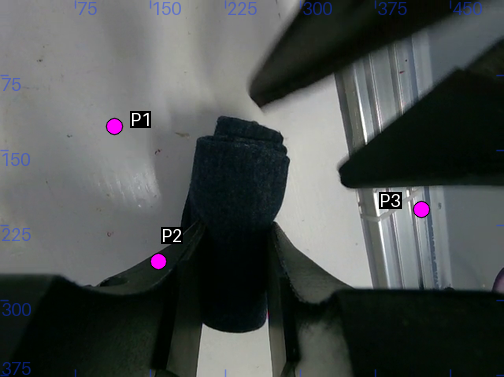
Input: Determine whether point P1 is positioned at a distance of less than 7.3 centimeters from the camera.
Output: nope
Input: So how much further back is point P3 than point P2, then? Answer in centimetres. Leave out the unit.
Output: 16.9
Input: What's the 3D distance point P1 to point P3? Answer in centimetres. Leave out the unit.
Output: 24.6
